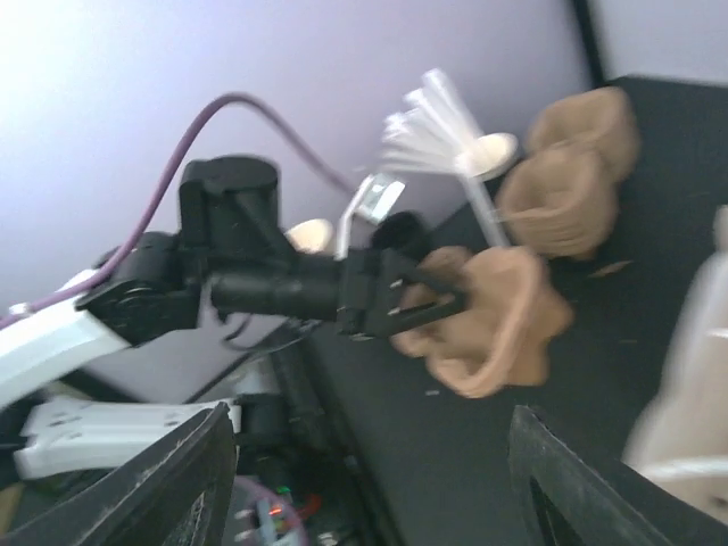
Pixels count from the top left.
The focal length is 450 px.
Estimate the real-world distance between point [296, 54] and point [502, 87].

Roughly 0.361 metres.

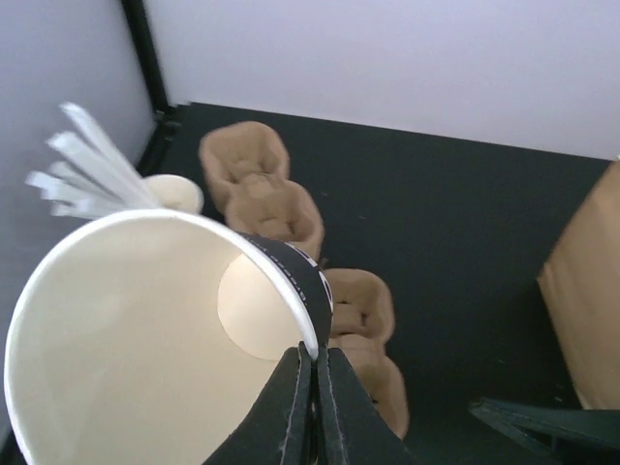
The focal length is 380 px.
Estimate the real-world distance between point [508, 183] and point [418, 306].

Roughly 0.317 metres.

